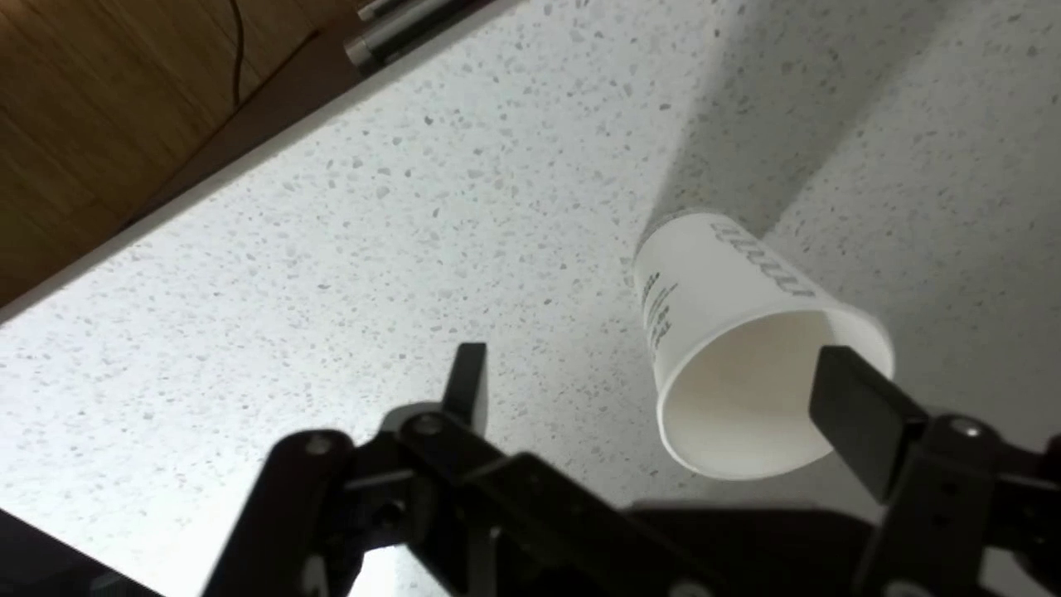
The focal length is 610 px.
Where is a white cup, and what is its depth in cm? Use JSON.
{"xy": [742, 320], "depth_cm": 18.6}
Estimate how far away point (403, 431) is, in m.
0.11
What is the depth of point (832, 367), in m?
0.15
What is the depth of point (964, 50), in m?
0.24
